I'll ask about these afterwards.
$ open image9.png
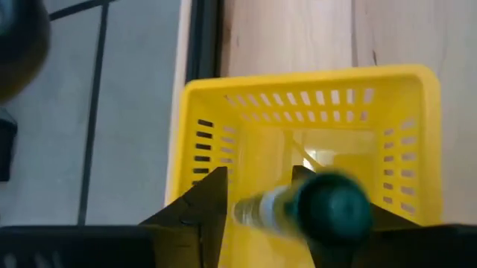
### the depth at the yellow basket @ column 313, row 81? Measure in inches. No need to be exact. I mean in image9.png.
4 inches from the camera.

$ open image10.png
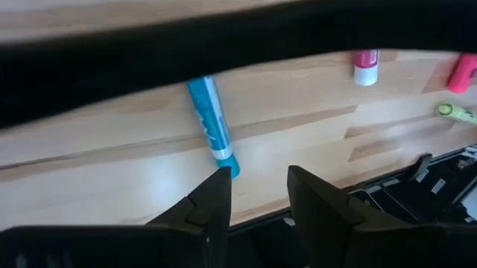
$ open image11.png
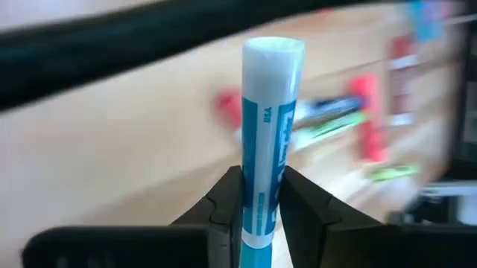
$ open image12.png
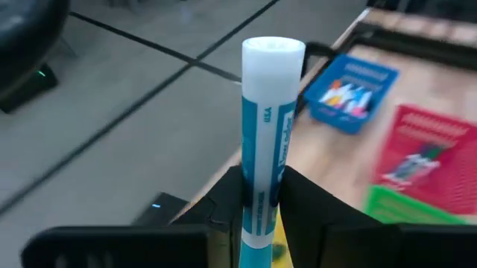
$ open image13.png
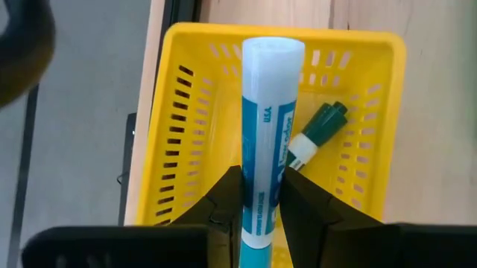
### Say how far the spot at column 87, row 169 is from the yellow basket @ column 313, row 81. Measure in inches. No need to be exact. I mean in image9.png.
I get 70 inches.

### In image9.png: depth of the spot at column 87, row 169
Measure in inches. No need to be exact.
The depth is 61 inches.

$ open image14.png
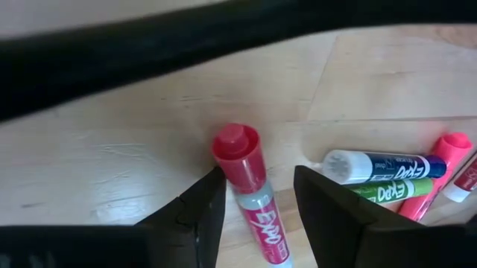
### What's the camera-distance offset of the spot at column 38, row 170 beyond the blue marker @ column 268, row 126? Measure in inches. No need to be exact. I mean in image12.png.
by 59 inches

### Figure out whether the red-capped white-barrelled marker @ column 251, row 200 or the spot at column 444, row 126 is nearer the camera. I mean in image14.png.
Looks like the red-capped white-barrelled marker @ column 251, row 200.

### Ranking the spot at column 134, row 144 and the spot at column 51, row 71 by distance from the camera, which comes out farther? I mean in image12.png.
The spot at column 51, row 71 is farther.

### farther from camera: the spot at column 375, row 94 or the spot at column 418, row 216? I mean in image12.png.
The spot at column 375, row 94 is farther.

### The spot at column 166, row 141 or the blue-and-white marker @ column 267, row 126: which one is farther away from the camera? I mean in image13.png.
The spot at column 166, row 141.

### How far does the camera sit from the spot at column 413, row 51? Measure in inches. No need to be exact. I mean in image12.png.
21 inches, roughly.

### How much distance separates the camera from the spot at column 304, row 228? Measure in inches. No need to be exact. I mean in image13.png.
Maybe 3 inches.

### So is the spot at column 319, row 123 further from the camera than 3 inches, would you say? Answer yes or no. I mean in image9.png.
Yes.

